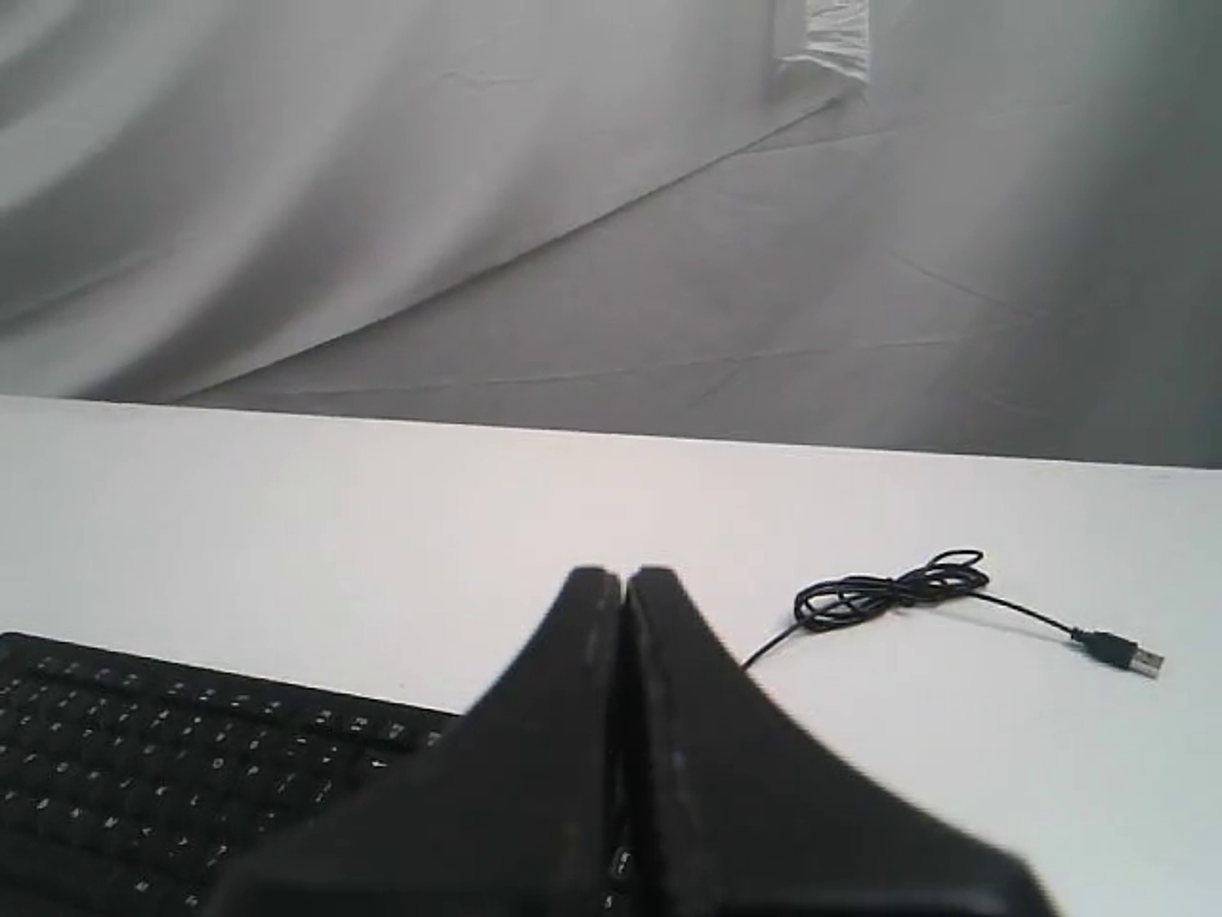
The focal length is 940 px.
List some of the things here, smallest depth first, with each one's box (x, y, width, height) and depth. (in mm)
- black keyboard: [0, 634, 454, 283]; 410 mm
- black USB cable: [743, 548, 420, 130]; 519 mm
- gray fabric curtain: [191, 0, 1031, 466]; 1008 mm
- gray fabric curtain: [0, 0, 850, 399]; 1204 mm

